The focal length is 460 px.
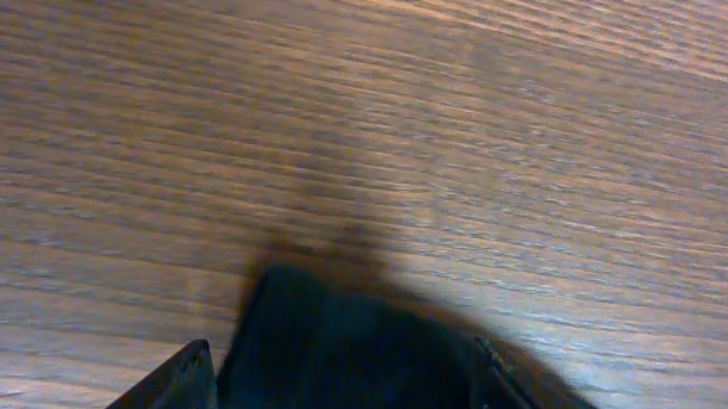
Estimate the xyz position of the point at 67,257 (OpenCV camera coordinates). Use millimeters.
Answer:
(-66, 12, 98)

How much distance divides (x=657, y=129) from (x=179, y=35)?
12.8 cm

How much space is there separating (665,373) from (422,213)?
0.088m

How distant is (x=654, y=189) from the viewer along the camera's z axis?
0.130m

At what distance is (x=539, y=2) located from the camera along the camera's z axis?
119 mm

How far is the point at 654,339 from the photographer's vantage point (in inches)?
5.22

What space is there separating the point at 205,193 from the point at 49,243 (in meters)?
0.035

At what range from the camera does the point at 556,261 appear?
0.408 feet

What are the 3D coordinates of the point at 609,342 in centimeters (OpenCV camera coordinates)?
(6.9, 3.9, 12.9)

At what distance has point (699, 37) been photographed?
130 millimetres

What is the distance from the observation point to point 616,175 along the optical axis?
12.7cm

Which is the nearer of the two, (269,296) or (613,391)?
(269,296)

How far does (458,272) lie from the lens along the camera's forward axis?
4.65 inches

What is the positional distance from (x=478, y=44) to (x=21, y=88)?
0.348ft

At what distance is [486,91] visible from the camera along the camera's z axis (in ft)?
0.384

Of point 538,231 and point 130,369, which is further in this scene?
point 538,231

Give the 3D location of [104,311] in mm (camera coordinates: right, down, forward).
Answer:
(-59, 24, 100)

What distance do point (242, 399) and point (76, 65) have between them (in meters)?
0.085

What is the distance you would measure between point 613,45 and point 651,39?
1.2 centimetres

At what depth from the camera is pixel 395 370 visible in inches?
4.51
